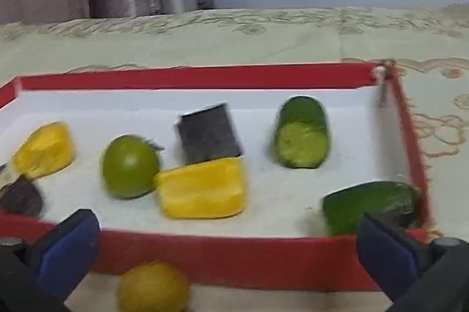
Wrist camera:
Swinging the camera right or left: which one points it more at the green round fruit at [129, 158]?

Left

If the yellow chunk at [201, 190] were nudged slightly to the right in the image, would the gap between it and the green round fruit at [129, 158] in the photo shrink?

No

